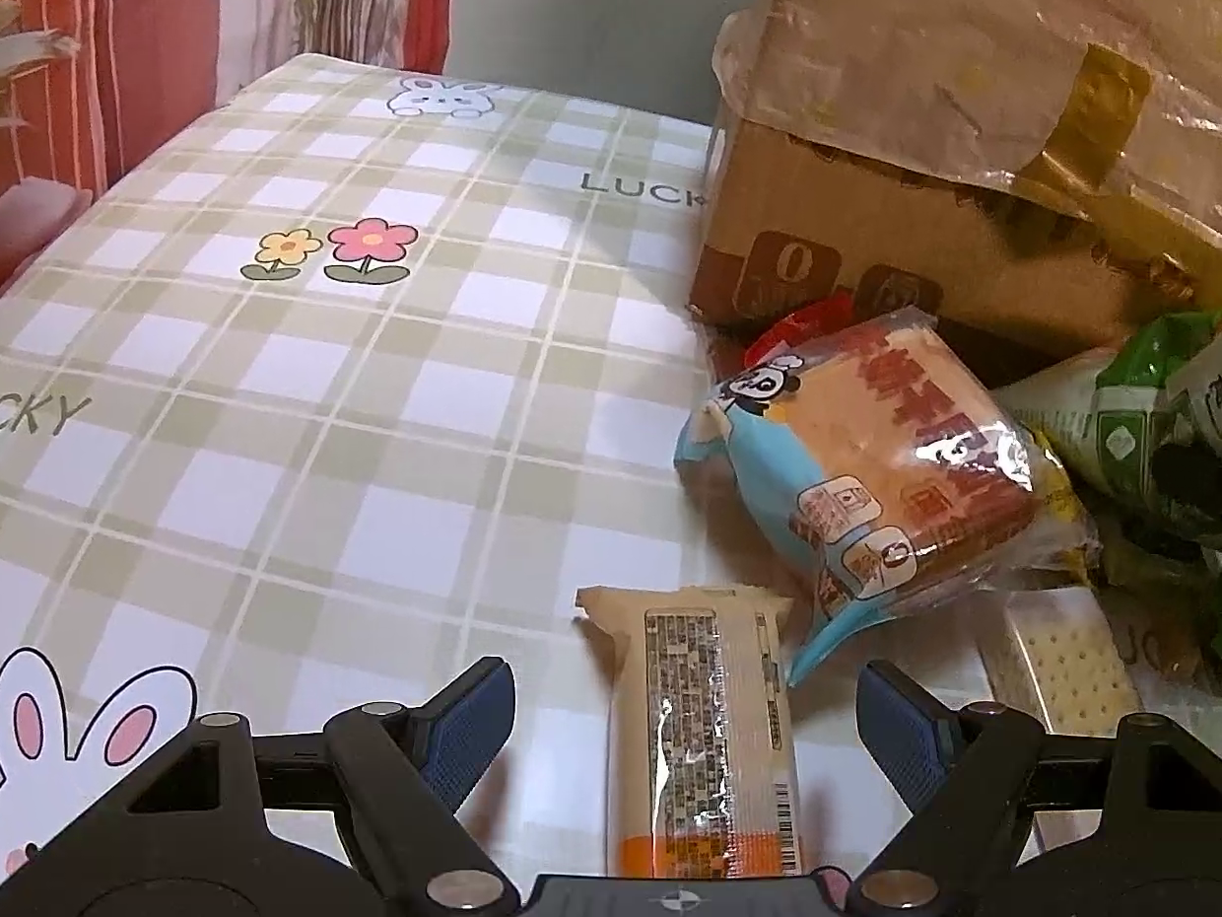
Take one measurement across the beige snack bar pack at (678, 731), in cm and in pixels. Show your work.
Physical size ~ 4.1 cm
Edge pixels: (614, 734), (790, 726)
Size in pixels = sqrt((790 - 614)**2 + (734 - 726)**2) = 176 px
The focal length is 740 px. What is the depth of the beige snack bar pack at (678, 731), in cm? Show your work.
Depth = focal length * physical size / size in pixels = 740 * 4.1 / 176 = 17.2 cm
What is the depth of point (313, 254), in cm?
28.2
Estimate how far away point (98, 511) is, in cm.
18.2
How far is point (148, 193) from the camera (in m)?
0.292
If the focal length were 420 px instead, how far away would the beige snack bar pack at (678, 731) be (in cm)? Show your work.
Depth = focal length * physical size / size in pixels = 420 * 4.1 / 176 = 9.8 cm
